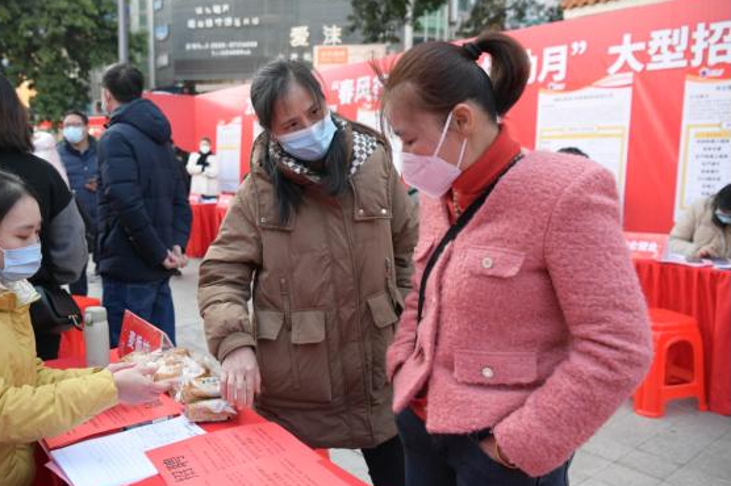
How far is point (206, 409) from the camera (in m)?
1.472
